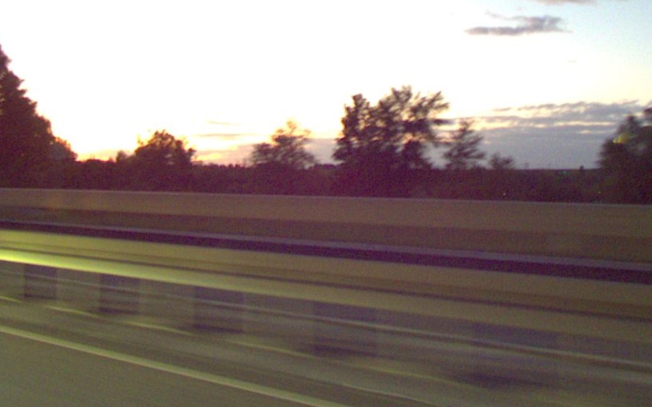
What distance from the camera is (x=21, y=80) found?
1936 inches

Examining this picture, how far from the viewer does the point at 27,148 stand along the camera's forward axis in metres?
48.5

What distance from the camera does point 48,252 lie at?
7.66 metres

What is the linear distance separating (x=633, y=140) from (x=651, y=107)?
14.7 ft

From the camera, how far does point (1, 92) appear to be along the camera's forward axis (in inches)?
1986

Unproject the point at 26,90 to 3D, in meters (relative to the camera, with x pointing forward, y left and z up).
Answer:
(49.60, 19.19, 7.04)

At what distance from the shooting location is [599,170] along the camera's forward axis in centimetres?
7796

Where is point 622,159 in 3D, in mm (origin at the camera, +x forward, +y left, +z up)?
(76505, -27679, 4166)

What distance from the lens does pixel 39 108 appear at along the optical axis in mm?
53954

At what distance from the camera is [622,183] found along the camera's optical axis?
79.1 metres

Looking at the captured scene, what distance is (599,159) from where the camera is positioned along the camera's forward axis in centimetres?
7863

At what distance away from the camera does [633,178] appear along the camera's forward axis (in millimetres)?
75189

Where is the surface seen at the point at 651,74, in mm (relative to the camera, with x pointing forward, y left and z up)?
(80742, -32276, 12611)
